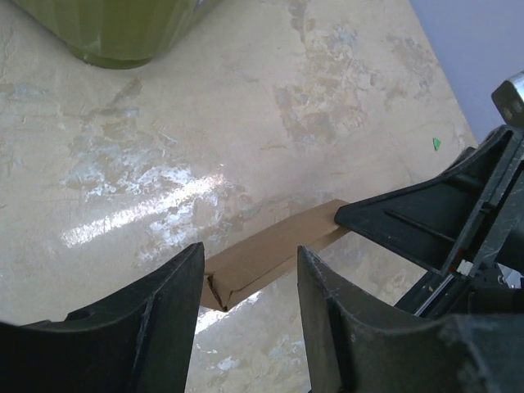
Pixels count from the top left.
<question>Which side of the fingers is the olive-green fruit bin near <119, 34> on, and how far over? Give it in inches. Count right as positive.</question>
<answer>-3.9</answer>
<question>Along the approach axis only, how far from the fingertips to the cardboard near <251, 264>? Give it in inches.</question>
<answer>1.0</answer>
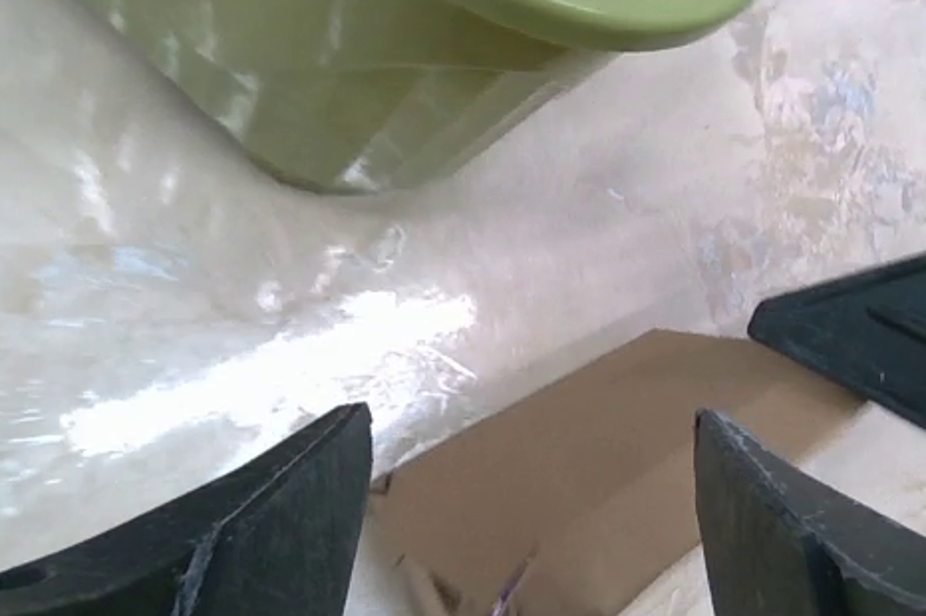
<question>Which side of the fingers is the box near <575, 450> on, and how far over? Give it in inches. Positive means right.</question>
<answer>0.4</answer>
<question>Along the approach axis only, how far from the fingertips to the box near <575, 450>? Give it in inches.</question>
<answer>1.7</answer>
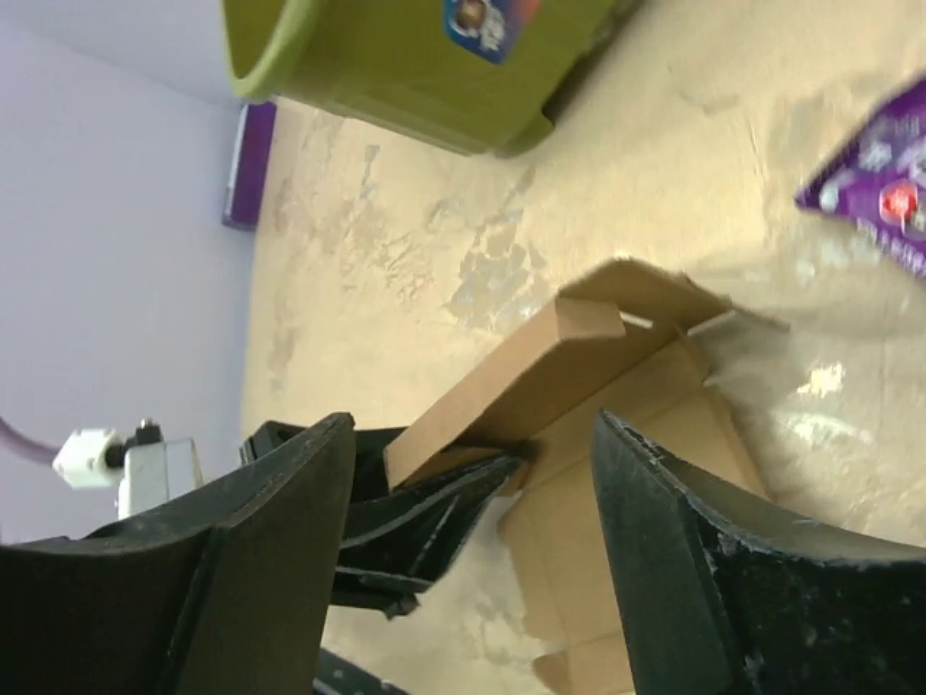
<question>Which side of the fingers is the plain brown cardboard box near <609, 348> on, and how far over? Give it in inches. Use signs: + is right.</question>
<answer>2.1</answer>
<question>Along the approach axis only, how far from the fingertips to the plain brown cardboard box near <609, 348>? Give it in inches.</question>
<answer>2.4</answer>
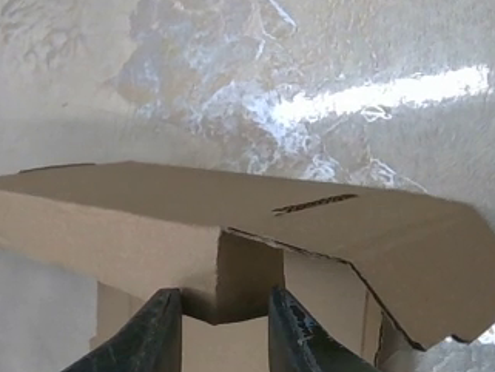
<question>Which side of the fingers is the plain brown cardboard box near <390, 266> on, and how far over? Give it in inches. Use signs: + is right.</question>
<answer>1.5</answer>
